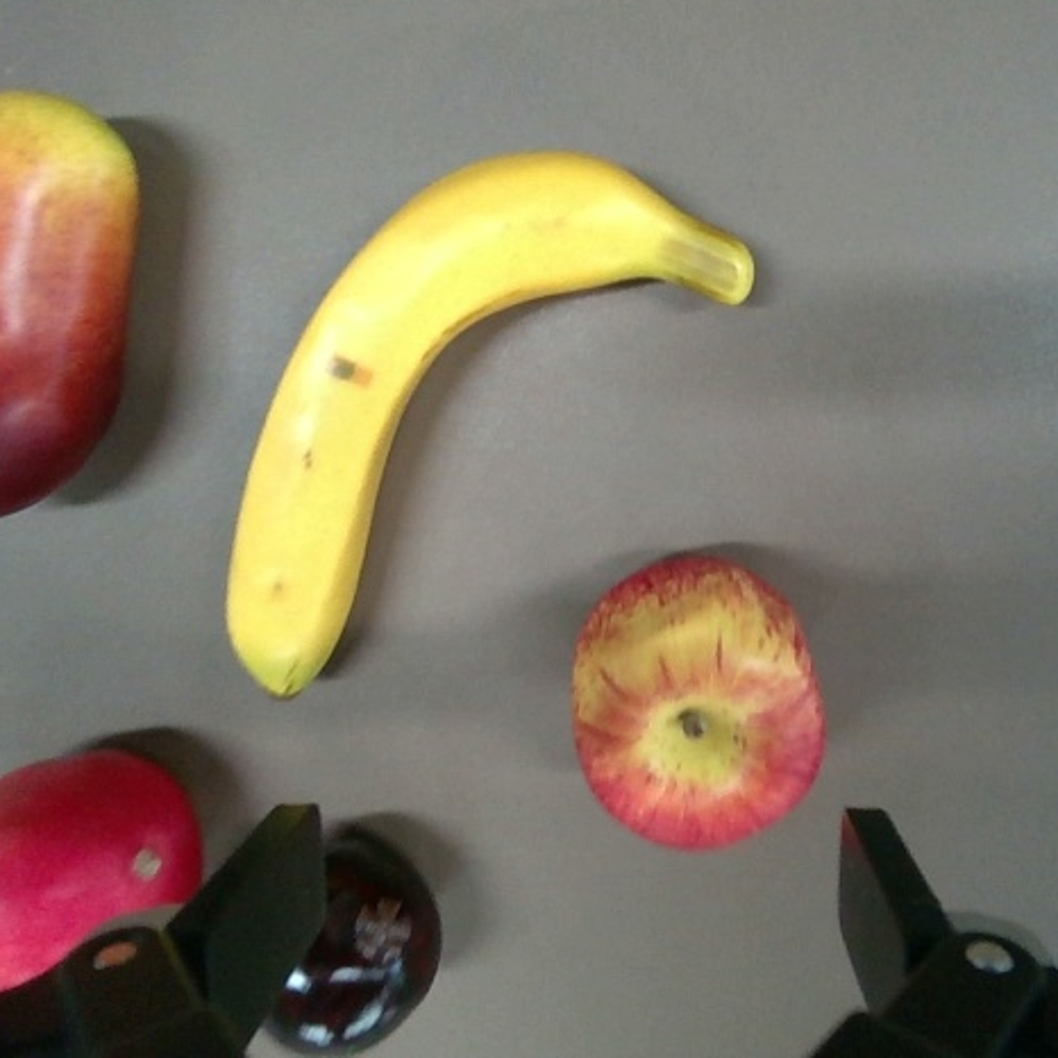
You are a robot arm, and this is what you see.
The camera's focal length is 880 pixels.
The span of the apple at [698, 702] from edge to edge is 6.2 cm.
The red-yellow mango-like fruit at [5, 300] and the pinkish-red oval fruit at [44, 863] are 15.1 cm apart.
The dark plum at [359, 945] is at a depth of 25.4 cm.
